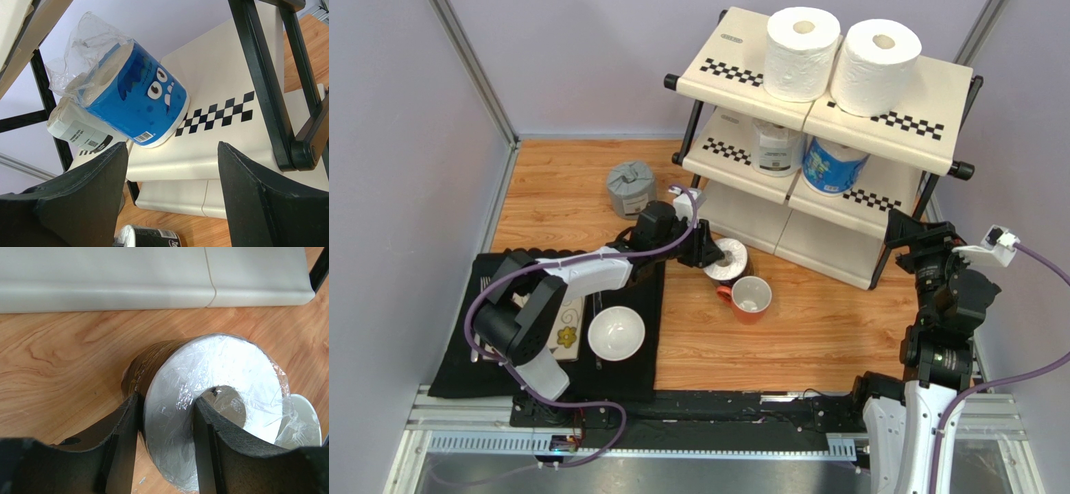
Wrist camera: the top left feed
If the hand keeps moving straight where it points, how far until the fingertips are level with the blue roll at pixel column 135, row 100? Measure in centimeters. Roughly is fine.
Roughly 10 cm ahead of the tips.
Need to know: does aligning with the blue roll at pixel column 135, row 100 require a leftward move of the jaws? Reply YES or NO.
YES
